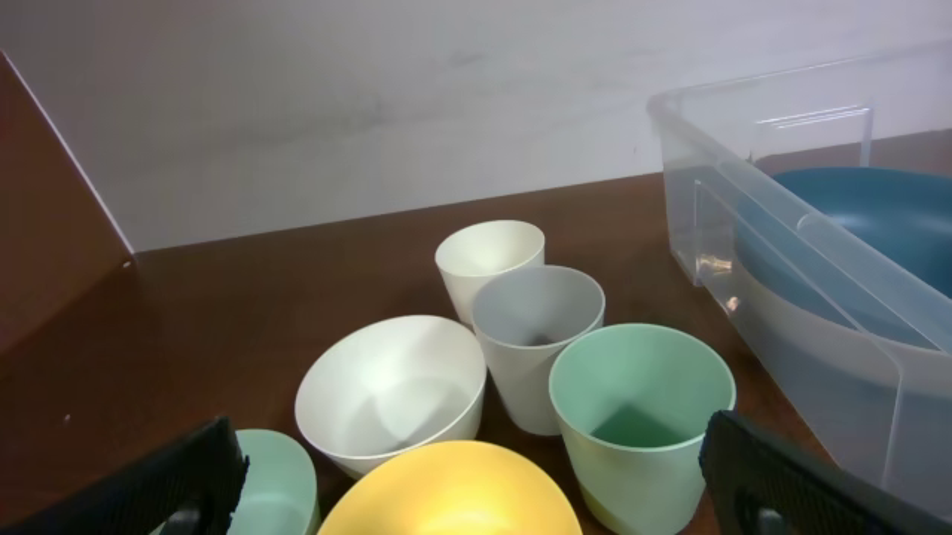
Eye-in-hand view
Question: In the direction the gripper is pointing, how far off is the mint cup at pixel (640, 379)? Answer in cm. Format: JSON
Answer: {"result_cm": 13.2}

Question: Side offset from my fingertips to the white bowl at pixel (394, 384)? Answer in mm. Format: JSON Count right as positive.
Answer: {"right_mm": -61}

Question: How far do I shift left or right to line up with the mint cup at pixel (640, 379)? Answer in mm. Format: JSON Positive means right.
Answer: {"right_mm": 86}

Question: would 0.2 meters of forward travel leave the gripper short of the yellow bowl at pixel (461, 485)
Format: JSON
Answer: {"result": false}

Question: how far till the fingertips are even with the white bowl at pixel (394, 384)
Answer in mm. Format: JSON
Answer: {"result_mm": 212}

